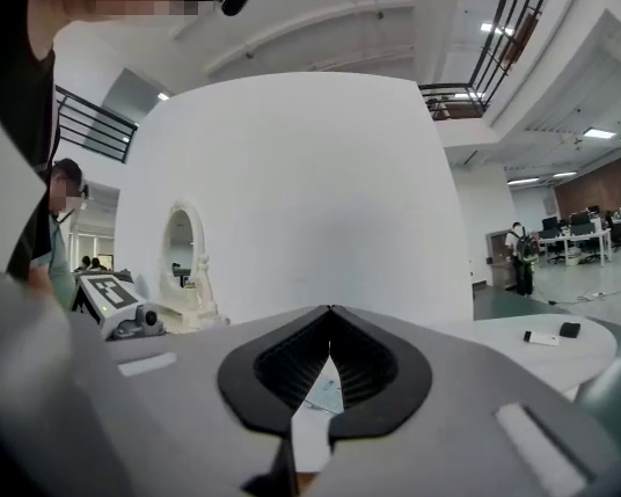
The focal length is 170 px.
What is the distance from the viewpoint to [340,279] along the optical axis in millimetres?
789

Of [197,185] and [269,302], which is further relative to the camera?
[197,185]

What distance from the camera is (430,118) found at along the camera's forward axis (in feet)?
2.022

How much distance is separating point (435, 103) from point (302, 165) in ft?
10.053

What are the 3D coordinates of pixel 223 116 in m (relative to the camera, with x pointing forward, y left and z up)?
(1.119, 0.743, 1.028)

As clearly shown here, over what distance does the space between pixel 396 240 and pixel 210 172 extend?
1287 millimetres

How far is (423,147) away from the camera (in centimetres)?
63.7

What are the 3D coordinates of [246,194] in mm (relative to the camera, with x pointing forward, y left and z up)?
(990, 387, 314)

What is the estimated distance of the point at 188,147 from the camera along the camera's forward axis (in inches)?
49.75

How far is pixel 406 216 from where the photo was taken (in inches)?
26.72

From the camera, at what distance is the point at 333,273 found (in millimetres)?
800

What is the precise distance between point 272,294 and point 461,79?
7.408 metres

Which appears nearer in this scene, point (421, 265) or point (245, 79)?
point (421, 265)

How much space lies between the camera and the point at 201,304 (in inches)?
40.67

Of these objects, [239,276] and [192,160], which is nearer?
[239,276]

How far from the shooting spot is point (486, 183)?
8.542 ft

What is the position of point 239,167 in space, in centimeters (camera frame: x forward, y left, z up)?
(101.8, 46.7, 50.2)

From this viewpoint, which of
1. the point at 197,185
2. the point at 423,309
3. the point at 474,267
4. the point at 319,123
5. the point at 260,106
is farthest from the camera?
the point at 474,267

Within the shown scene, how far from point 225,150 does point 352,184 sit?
953mm

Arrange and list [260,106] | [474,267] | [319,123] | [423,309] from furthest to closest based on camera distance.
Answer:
[474,267], [260,106], [319,123], [423,309]

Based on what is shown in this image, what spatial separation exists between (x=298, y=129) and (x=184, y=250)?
1228 millimetres

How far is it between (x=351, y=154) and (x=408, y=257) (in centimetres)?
55.8

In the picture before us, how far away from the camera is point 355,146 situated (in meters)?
0.755
